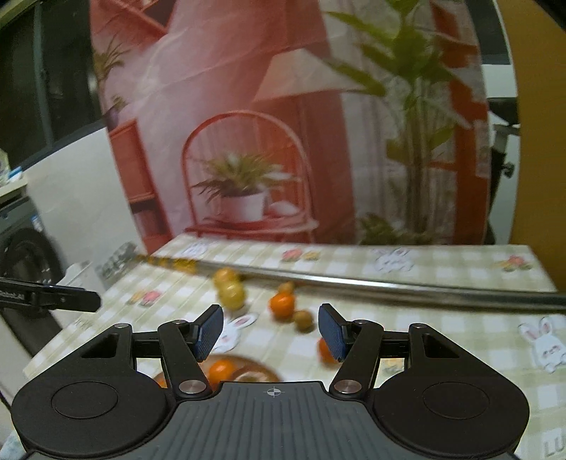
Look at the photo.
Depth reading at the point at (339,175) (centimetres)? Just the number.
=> 67.0
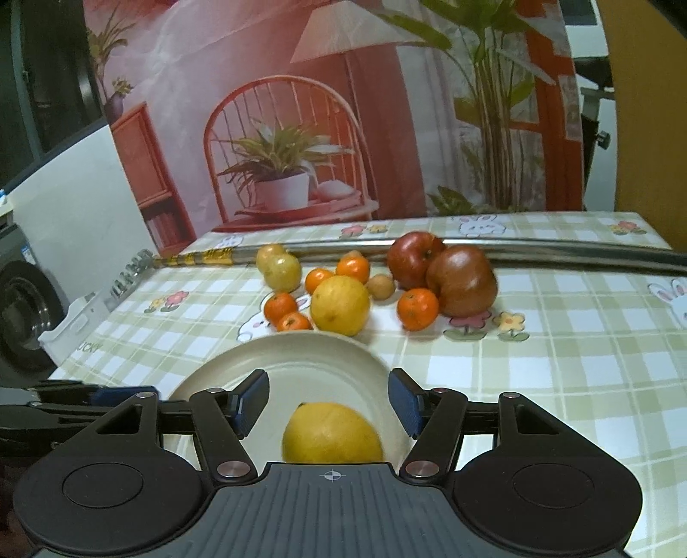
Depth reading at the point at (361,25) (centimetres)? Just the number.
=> 47.8
